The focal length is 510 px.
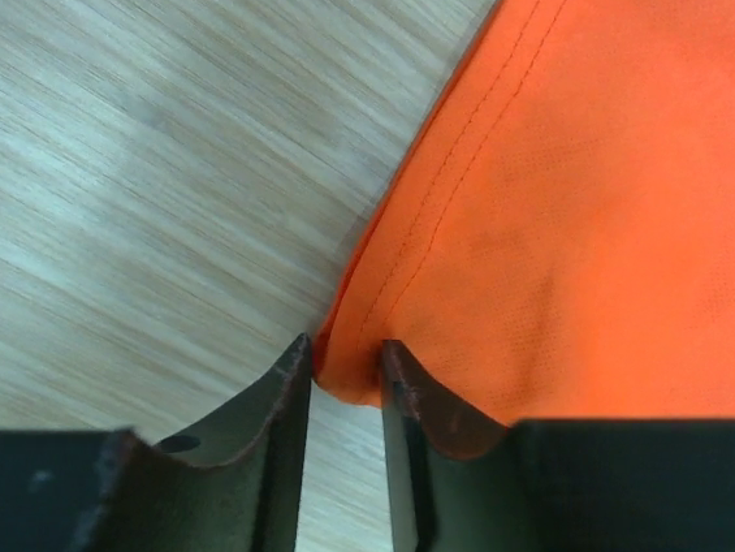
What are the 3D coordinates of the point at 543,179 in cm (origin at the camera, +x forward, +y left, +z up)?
(14.9, -5.1, 2.8)

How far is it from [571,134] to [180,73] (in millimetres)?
108

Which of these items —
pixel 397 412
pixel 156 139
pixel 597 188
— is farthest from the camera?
pixel 597 188

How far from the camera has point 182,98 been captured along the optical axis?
13.0 centimetres

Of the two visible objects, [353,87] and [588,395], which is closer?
[353,87]

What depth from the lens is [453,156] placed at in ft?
0.471

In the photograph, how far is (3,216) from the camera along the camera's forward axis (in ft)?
0.425

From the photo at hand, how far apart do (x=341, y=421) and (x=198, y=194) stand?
0.264ft

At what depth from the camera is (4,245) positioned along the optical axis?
0.431 ft

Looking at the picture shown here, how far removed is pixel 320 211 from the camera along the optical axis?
0.143 m

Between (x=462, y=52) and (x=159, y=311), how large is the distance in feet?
0.359

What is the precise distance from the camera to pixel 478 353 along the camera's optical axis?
159 millimetres

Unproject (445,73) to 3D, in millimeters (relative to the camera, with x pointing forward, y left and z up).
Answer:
(139, -21, 54)

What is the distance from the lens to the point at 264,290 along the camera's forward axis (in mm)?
146

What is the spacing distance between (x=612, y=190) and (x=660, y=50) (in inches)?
1.59

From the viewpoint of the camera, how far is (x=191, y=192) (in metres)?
0.136

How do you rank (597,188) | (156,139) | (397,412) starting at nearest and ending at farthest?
(397,412)
(156,139)
(597,188)

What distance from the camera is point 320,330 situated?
150 mm

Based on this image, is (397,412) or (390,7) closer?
(397,412)

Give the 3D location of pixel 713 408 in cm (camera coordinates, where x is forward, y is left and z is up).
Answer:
(18.1, -12.3, -4.7)

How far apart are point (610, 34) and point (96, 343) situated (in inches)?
6.59
